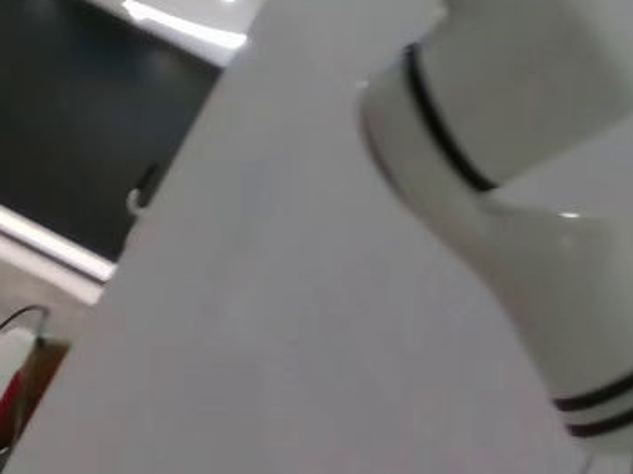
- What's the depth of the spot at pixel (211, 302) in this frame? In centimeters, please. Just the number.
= 78.8
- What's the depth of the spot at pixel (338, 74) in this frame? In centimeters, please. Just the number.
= 78.4
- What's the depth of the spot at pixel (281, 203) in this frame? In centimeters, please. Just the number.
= 78.5
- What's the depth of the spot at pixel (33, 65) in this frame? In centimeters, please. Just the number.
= 429.1
